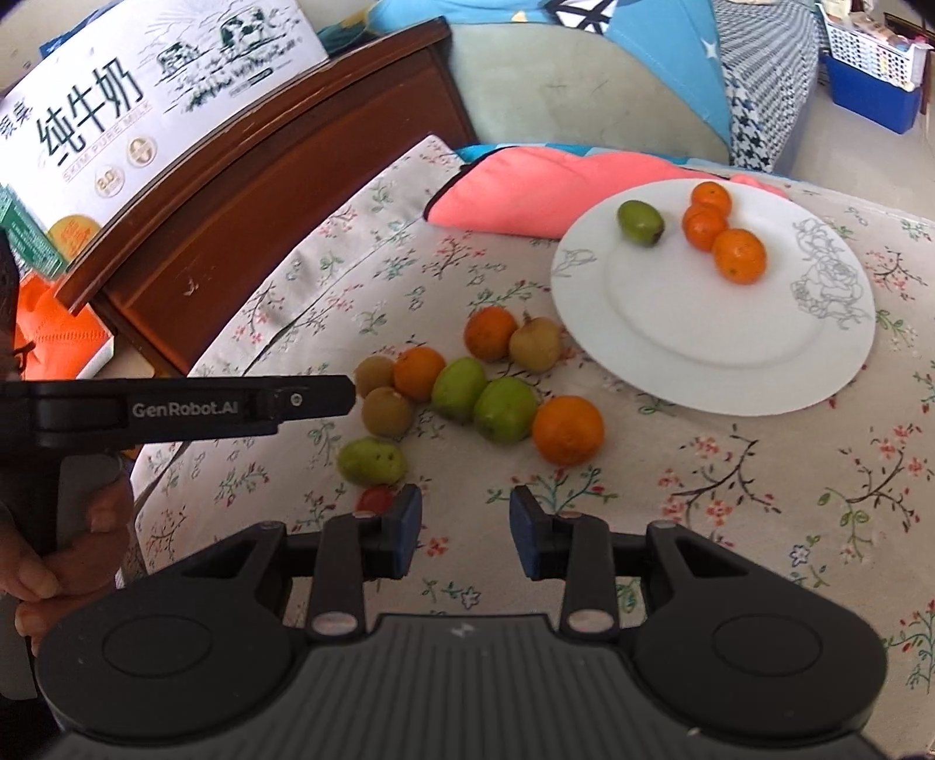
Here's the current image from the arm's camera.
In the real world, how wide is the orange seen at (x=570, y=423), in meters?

0.032 m.

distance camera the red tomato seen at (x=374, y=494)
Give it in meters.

0.208 m.

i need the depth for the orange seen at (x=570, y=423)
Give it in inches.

7.2 in.

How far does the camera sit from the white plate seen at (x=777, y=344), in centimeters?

18.3 cm.

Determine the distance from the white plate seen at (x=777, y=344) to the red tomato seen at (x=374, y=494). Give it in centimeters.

22.3 cm.

